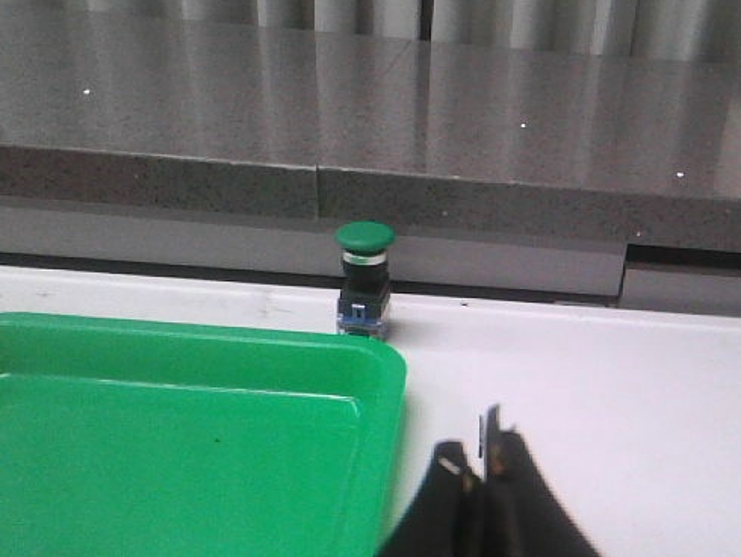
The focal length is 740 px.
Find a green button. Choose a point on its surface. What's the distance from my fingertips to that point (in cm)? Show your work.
Where the fingertips would meet: at (486, 495), depth ≈ 11.7 cm
Green button: at (363, 270), depth ≈ 46.3 cm
Forward = object depth − fingertip depth = 46.3 − 11.7 = 34.6 cm
Right of the fingertips ≈ -6.7 cm
Down from the fingertips ≈ -4.5 cm
Total distance = √(forward² + right² + down²) = √(34.6² + (-6.7)² + (-4.5)²) = 35.5 cm
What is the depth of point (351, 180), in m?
0.515
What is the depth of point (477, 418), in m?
0.427
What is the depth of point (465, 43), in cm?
109.4
